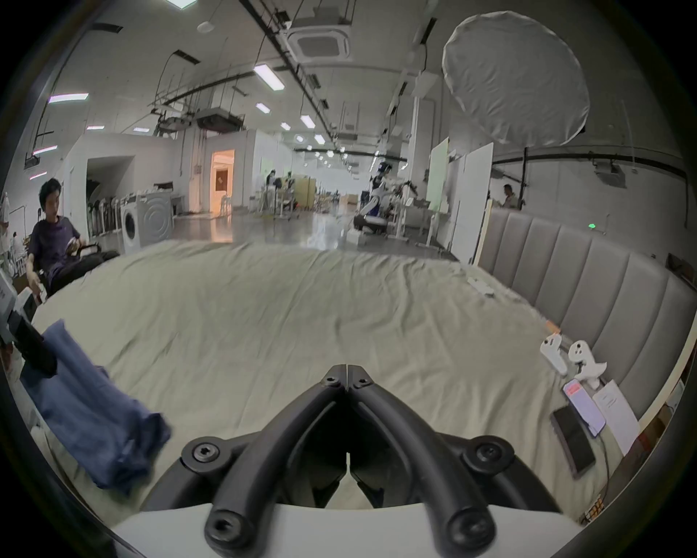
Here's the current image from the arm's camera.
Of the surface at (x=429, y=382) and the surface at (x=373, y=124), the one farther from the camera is the surface at (x=373, y=124).
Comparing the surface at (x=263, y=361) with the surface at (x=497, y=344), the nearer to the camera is the surface at (x=263, y=361).
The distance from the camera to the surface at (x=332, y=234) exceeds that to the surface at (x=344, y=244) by 68 centimetres.
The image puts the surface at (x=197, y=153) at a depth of 508 centimetres.
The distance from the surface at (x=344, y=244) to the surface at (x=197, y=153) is 679 centimetres.
